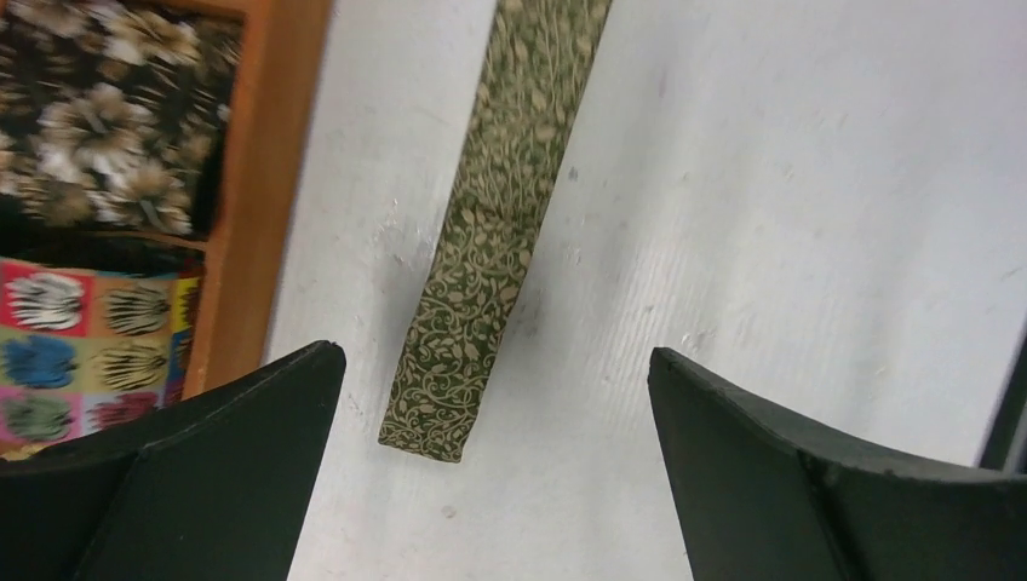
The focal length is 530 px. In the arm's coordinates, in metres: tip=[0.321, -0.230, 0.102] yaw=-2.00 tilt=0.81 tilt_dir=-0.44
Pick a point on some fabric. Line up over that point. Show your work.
Fabric: pixel (544, 41)
Where the gripper would land: (497, 326)
Gap right in the picture ≈ 0.019 m
Gap up in the picture ≈ 0.120 m
Picture right, in the arm's axes = (cos(yaw), sin(yaw)) = (cos(-2.00), sin(-2.00)) = (-0.416, -0.909)
Picture up, in the arm's axes = (-sin(yaw), cos(yaw)) = (0.909, -0.416)
Move = gap right * picture right + gap up * picture up = 0.019 * (-0.416, -0.909) + 0.120 * (0.909, -0.416) = (0.101, -0.067) m
Goal = tip + move = (0.321, -0.230) + (0.101, -0.067) = (0.422, -0.297) m
Length of the move = sqrt(0.101^2 + (-0.067)^2) = 0.121 m
Lined up before moving (within 0.02 m)? 0.121 >= 0.02, so no
